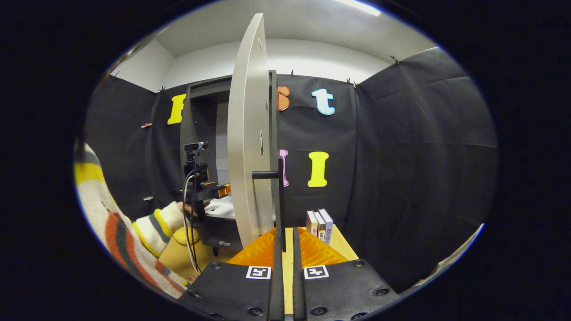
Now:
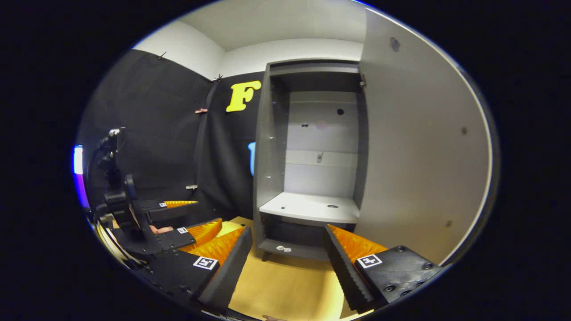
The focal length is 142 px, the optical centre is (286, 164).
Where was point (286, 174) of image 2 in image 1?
[218, 181]
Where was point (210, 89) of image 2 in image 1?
[154, 103]
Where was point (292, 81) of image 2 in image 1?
[212, 98]
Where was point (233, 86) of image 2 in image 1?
[173, 98]
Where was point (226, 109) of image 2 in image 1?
[168, 122]
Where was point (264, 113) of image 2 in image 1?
[187, 131]
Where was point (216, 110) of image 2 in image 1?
[159, 124]
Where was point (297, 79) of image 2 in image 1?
[215, 96]
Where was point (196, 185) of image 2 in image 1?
[152, 196]
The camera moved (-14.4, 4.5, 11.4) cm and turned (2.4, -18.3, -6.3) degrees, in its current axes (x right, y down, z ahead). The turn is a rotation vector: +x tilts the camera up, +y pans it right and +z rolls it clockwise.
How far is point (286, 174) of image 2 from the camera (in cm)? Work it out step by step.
Match in image 1: (218, 181)
Lens distortion: too large to triangulate
Estimated depth ≈ 67.0 cm
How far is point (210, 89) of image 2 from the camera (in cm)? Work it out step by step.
Match in image 1: (154, 103)
Lens distortion: too large to triangulate
Estimated depth ≈ 94.3 cm
